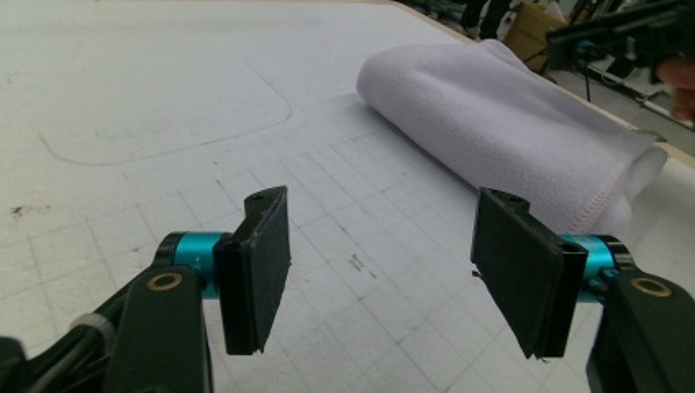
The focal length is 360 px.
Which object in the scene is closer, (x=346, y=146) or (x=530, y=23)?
(x=346, y=146)

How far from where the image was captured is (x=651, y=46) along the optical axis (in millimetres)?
250

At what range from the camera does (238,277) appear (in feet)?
0.229

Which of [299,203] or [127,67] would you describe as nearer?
[299,203]

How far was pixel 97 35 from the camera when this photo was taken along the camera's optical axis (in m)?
0.270

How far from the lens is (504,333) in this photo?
6.30 inches

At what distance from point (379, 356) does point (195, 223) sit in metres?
0.100

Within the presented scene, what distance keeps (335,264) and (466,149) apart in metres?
0.113

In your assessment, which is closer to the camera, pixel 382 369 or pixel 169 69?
pixel 382 369

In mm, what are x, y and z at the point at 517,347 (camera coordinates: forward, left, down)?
(156, -75, 67)

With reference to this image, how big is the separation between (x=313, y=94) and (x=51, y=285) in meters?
0.206

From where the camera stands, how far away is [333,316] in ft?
0.481

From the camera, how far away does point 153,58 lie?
0.263 meters

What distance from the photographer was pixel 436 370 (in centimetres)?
14.0

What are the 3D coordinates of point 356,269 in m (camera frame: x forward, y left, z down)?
(0.167, -0.004, 0.034)

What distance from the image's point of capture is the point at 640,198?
28.2 cm

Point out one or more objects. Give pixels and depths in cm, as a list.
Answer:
- towel (508, 123): 23.1 cm

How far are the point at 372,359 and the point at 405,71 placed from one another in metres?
0.193
